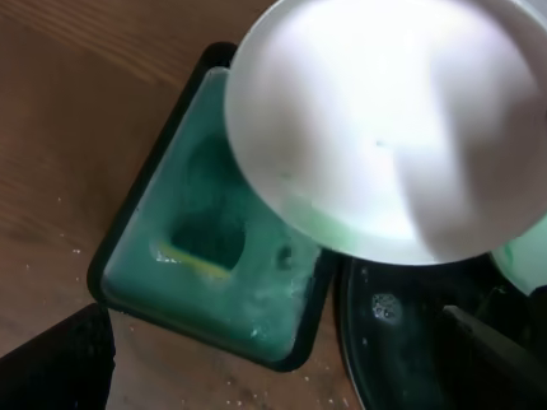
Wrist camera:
Operator: Suppose a fan blew on the white plate located at x=402, y=68 from the side that faces away from the centre of the picture. Which way would it get pushed, left or right?
Robot: left
Operator: Would it be wrong to say the part of the white plate located at x=402, y=68 is in the left half of the picture?
Robot: yes
